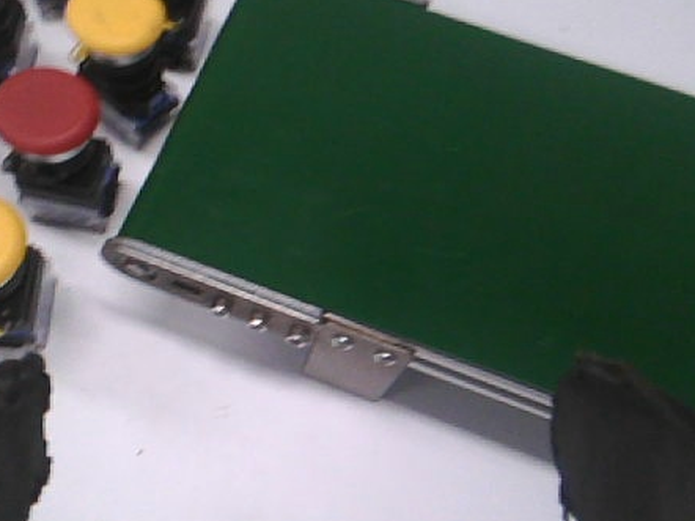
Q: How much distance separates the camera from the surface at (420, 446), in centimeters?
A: The camera is 32.4 centimetres from the surface at (420, 446).
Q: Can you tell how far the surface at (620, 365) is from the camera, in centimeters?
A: Close to 10.5 centimetres.
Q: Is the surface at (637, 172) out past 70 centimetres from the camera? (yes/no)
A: no
